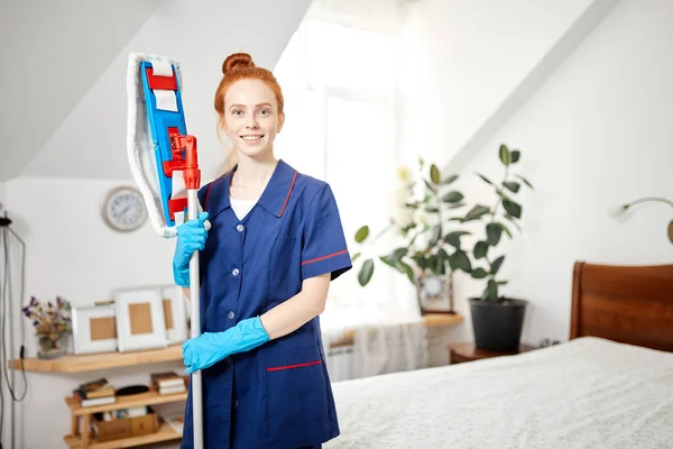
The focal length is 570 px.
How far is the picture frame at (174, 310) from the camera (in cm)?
275.2
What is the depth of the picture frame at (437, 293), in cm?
352.7
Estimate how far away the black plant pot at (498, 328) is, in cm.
281.8
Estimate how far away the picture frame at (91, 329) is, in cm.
256.6
